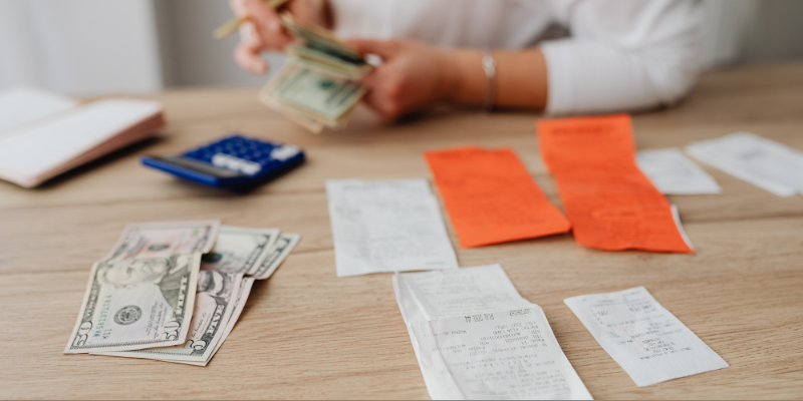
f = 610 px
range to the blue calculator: 0.544 metres
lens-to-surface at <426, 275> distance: 0.421 metres
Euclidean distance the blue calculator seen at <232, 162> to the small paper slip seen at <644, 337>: 0.366 metres
